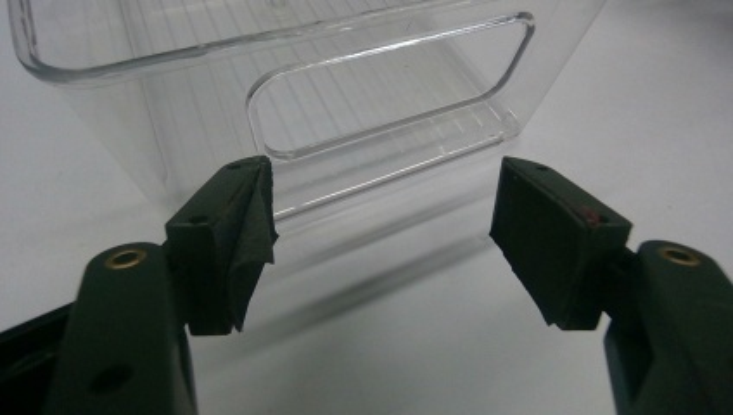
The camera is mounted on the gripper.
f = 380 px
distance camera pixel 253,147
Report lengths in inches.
3.8 inches or so.

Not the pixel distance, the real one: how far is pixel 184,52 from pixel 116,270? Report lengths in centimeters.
4.3 centimeters

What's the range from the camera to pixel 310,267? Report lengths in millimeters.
Estimated at 137 millimeters.

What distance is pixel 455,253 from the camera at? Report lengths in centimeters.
14.5 centimeters, roughly.

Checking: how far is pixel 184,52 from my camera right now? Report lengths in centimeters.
About 7.1 centimeters from the camera.

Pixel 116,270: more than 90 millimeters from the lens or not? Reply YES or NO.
NO

